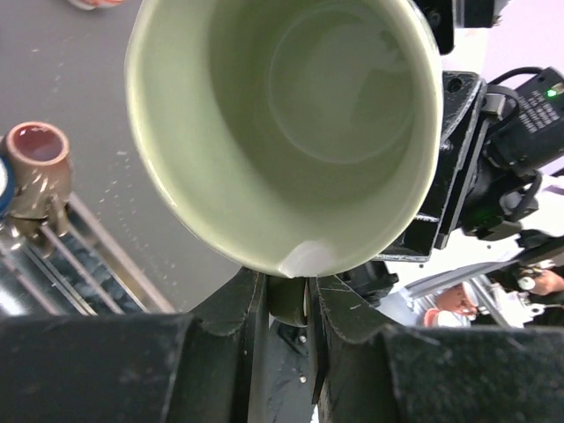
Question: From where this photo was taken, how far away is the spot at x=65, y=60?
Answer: 0.459 m.

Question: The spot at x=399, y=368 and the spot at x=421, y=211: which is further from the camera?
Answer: The spot at x=421, y=211.

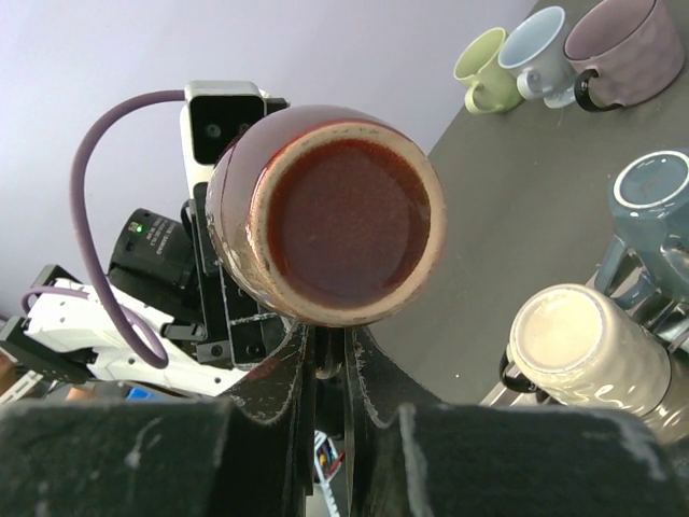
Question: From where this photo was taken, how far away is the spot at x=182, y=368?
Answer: 0.482 m.

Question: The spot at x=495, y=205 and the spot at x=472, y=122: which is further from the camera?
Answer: The spot at x=472, y=122.

